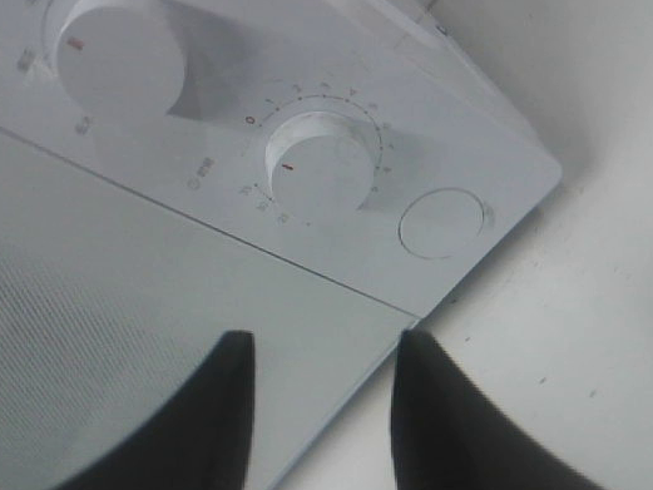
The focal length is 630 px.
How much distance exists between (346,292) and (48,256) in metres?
0.113

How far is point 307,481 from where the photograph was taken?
0.328m

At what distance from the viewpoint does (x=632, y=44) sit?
260 millimetres

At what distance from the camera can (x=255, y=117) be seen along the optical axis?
0.206 meters

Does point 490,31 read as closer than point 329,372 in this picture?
No

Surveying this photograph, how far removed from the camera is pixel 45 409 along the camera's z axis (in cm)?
27.1

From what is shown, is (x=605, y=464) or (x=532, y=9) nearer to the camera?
(x=605, y=464)

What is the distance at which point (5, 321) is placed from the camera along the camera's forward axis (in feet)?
0.798

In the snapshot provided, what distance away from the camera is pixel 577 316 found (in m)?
0.229

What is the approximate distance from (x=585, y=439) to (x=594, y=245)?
7.1 centimetres

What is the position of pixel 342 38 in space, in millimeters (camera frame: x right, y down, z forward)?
(5, -65, 195)

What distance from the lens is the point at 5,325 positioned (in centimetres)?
24.4

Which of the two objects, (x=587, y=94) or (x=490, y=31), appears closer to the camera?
(x=587, y=94)

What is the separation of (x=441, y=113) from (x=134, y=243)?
12.0 centimetres

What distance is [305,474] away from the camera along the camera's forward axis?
331mm

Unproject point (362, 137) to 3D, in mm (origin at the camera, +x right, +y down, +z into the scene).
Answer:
(12, -36, 209)

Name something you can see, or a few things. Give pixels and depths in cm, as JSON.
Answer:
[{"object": "flat round button", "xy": [443, 222], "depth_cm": 23.9}]
